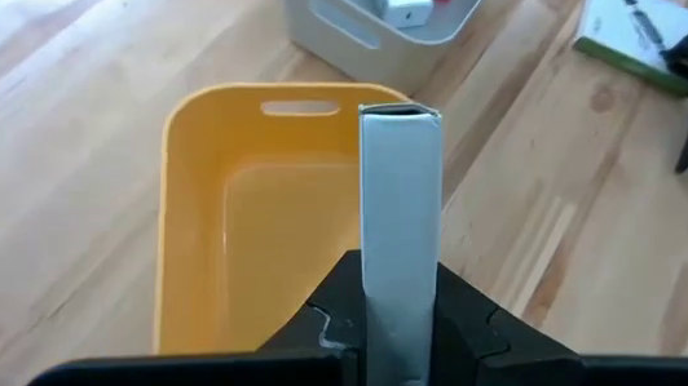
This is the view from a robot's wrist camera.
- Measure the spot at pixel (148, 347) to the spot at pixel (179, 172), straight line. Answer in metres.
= 0.115
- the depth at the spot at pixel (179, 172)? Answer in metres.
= 0.237
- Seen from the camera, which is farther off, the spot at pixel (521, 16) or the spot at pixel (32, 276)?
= spot at pixel (521, 16)
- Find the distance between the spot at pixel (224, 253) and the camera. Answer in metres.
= 0.281
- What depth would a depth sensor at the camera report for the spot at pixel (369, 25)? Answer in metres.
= 0.267
